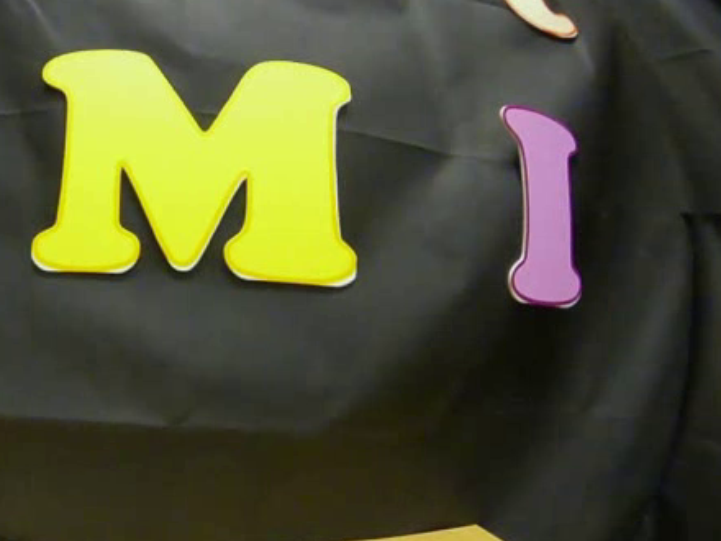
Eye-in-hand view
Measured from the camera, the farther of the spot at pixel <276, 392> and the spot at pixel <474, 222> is the spot at pixel <474, 222>.
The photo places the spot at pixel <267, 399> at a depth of 58.1 centimeters.
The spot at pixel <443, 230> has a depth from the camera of 71.0 centimeters.
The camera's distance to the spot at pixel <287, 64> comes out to 68.0 centimeters.
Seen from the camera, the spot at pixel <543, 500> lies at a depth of 73.1 centimeters.
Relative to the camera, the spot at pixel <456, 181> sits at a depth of 72.4 centimeters.
